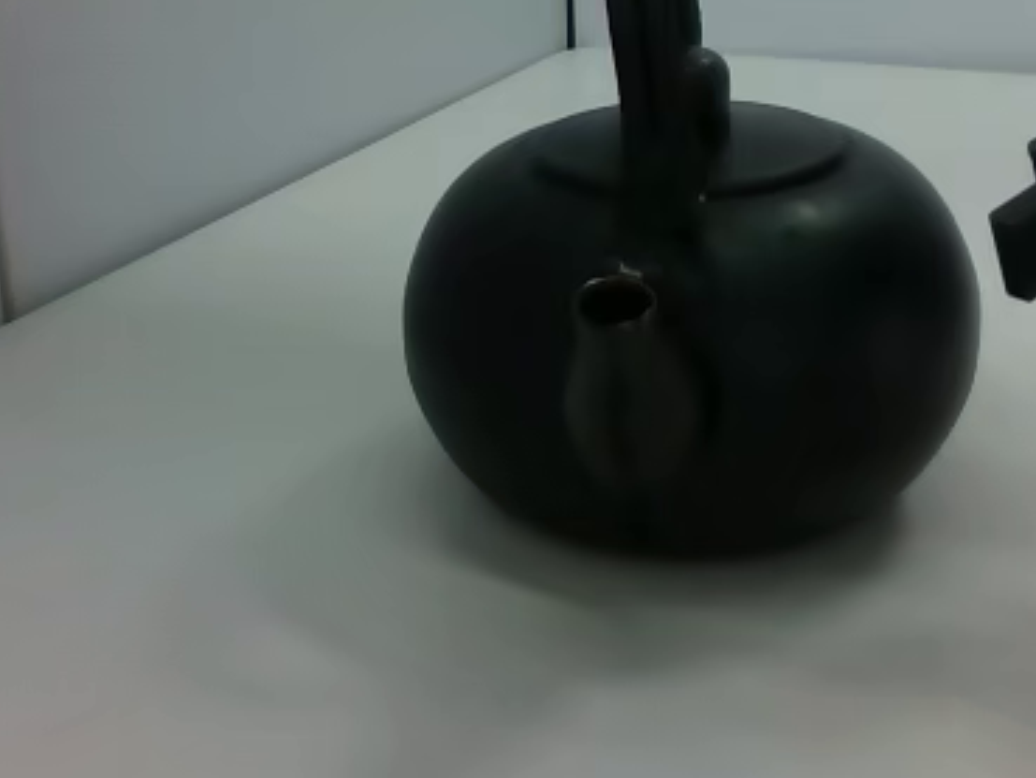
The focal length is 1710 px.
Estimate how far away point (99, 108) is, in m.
0.577
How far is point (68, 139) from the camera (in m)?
0.567
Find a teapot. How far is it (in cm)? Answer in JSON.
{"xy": [700, 335], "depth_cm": 34.0}
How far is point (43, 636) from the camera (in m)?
0.376
